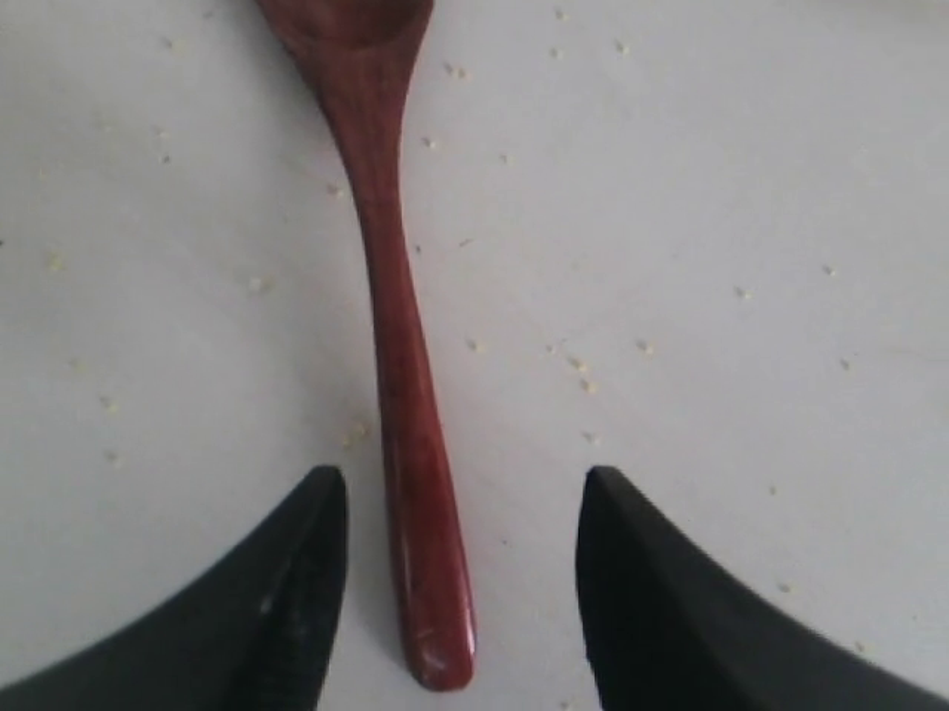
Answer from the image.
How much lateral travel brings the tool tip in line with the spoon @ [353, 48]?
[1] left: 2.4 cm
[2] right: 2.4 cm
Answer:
[1] left: 2.4 cm
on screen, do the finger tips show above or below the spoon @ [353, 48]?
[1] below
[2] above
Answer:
[1] below
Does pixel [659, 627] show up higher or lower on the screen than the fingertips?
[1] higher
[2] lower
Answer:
[2] lower
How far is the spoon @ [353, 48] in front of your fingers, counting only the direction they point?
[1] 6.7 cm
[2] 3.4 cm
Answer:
[1] 6.7 cm
